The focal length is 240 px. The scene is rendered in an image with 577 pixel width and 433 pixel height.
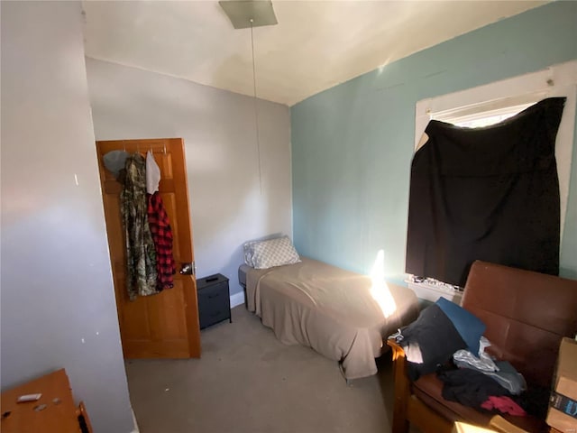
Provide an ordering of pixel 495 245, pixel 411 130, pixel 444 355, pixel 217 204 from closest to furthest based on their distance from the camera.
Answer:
pixel 444 355, pixel 495 245, pixel 411 130, pixel 217 204

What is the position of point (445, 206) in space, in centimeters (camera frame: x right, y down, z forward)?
(132, -9, 205)

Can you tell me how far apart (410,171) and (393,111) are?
0.62 m

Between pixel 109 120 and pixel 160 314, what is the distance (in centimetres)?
179

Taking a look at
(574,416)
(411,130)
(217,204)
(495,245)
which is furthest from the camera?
(217,204)

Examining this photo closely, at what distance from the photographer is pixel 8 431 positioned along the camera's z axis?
82 cm

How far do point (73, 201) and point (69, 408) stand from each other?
0.86 metres

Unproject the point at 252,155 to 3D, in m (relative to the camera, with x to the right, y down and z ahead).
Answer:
(-0.46, -0.79, 3.15)

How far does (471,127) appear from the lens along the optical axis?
1.89 meters

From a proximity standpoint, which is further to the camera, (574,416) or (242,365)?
(242,365)

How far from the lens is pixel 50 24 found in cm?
107

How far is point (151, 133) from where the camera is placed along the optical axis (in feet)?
7.93

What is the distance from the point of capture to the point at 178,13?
1.58 meters

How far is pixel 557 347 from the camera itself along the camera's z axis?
51.9 inches

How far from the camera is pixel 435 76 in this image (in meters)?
2.07

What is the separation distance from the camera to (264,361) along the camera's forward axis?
2.16m

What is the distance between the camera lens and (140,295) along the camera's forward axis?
6.76 feet

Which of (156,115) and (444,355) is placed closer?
(444,355)

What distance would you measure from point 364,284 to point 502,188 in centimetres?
138

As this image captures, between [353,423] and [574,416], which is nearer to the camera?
[574,416]

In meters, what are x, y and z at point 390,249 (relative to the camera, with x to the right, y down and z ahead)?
(1.05, 0.34, 2.51)

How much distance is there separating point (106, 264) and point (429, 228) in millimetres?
2388

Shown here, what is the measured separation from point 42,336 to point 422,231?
263cm
